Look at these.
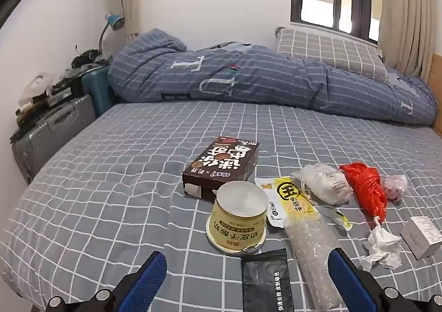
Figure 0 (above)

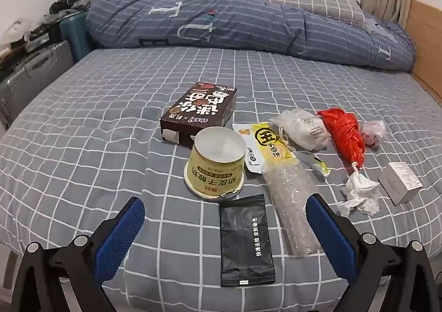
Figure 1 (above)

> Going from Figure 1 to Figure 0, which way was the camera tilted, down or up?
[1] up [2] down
1
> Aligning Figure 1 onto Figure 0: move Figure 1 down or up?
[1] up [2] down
2
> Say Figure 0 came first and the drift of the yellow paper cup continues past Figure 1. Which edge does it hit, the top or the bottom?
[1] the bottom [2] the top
2
